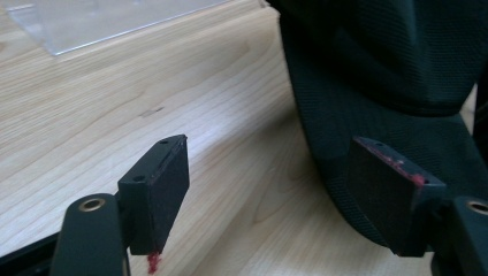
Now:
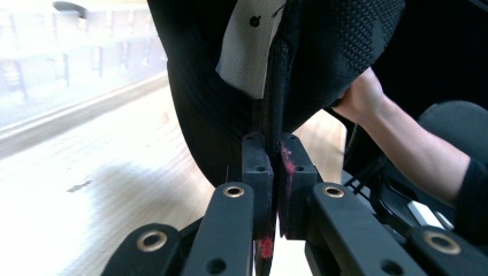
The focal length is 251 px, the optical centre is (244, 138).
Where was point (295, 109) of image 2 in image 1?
moved
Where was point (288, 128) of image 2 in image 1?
moved
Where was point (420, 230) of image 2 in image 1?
on the gripper
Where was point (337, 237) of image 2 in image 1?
on the gripper
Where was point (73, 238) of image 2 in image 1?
hidden
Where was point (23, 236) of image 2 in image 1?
[96, 156]
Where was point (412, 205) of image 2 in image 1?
out of view
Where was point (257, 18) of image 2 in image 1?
moved
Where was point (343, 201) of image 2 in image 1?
on the gripper
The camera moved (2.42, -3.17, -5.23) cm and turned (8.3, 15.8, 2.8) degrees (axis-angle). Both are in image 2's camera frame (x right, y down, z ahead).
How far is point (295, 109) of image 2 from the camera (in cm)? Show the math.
Same point in image 1: it moved, so can't triangulate
Depth ~ 11.3 cm
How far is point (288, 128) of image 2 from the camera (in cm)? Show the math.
Same point in image 1: it moved, so can't triangulate
Depth ~ 12.9 cm
